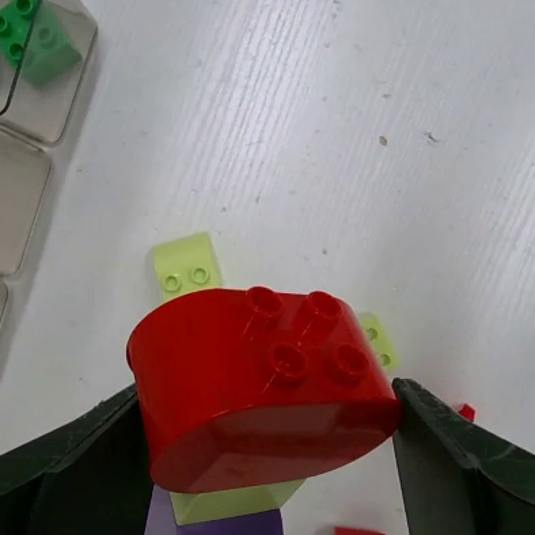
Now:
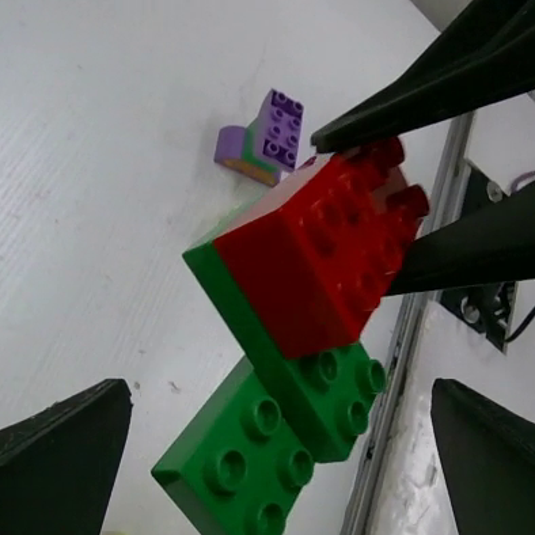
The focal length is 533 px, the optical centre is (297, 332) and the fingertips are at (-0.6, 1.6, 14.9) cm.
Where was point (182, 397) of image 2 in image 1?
[442, 151]
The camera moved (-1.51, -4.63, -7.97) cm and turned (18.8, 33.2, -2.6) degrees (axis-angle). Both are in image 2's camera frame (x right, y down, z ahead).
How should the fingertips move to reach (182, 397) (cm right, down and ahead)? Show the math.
Match in image 1: (442, 151)
Lens distortion: small
With the camera's turn undone = (442, 151) rotated by (-18.8, -33.2, 2.6) degrees = (126, 335)
Parallax in y = 335 - 397 = -62 px
Pixels from centre = 335 - 332 = 3 px
Depth = (focal length * move down - pixels from centre * move ahead) / parallax = (533 * (-4.63) - 3 * (-7.97)) / (-62) = (-2467.79 - (-23.91)) / (-62) = -2443.88 / (-62) = 39.4 cm
Right of the camera = (x - centre x) * depth / focal length = (182 - 297) * 39.4 / 533 = -8.5 cm
Down from the camera = (y - centre y) * depth / focal length = (397 - 332) * 39.4 / 533 = 4.8 cm
Offset = (right, down, depth) - fingertips = (-8.5, 4.8, 39.4) - (-0.6, 1.6, 14.9) = (-7.9, 3.2, 24.5) cm
Between the fingers? no
